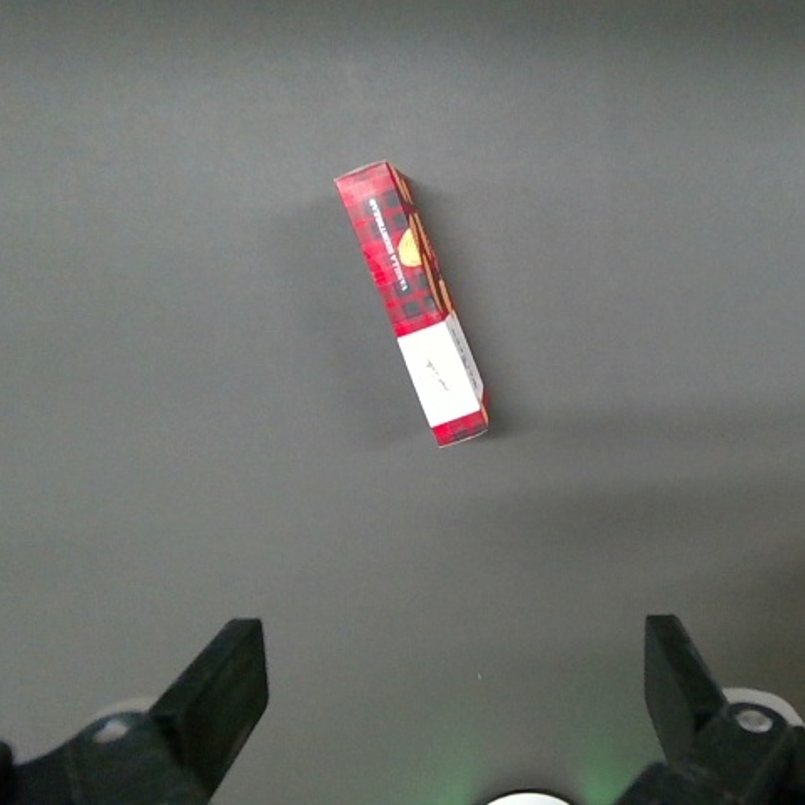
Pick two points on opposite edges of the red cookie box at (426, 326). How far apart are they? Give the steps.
Physical span ≈ 21.9 cm
Opposite edges: (365, 168), (470, 438)
Span in the image = √((470 - 365)² + (438 - 168)²) = 290 px
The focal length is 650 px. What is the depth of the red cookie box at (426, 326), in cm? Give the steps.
Depth = focal length × physical span / span in the image = 650 × 21.9 / 290 = 49.1 cm
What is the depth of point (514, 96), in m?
0.547
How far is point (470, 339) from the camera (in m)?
0.591
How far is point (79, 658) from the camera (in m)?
0.655
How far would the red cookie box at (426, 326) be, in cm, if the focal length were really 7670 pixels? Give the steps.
Depth = focal length × physical span / span in the image = 7670 × 21.9 / 290 = 579.2 cm
